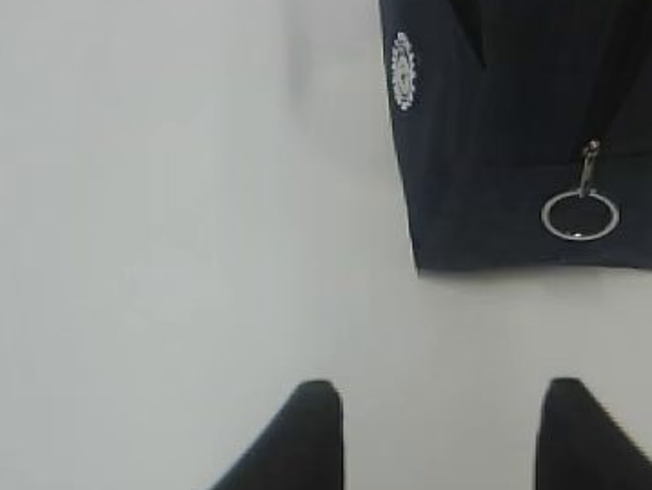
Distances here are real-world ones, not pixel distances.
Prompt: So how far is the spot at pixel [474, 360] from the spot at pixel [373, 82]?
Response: Approximately 174 mm.

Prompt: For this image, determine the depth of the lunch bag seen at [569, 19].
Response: It's roughly 293 mm from the lens.

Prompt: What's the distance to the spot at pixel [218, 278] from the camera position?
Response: The spot at pixel [218, 278] sits about 422 mm away.

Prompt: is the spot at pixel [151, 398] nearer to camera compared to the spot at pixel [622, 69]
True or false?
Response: False

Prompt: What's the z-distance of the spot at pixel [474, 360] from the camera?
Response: It's roughly 394 mm from the lens.

